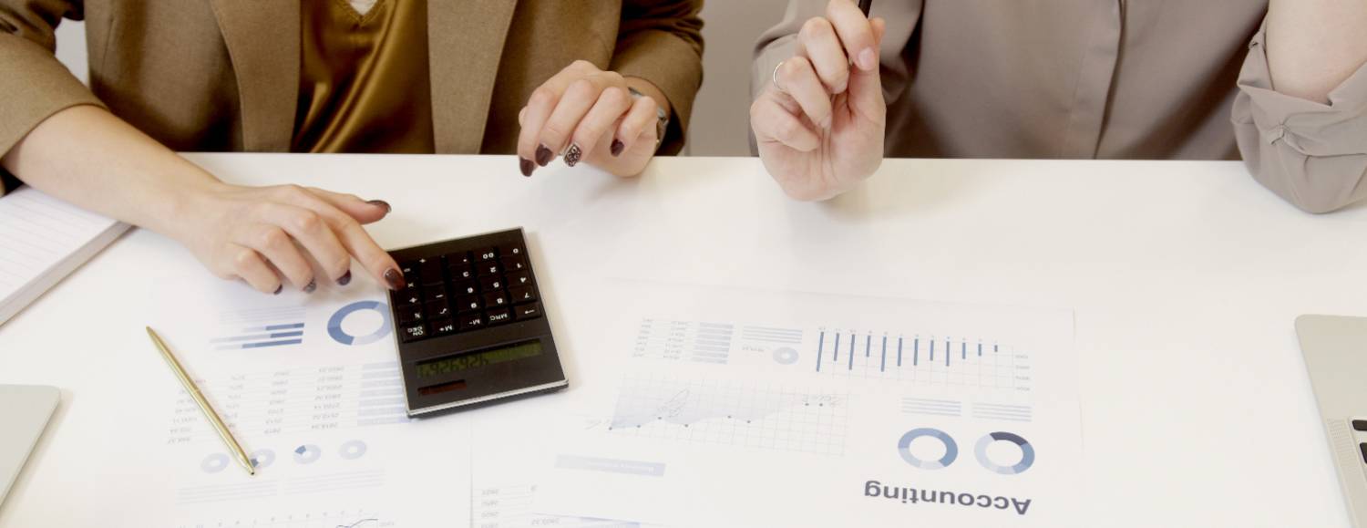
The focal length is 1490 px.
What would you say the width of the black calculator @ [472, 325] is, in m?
About 0.090 metres.

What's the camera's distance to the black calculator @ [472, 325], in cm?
About 88.3 centimetres.

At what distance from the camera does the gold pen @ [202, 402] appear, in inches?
About 33.3 inches.

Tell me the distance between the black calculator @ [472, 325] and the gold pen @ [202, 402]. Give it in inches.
About 6.2 inches.

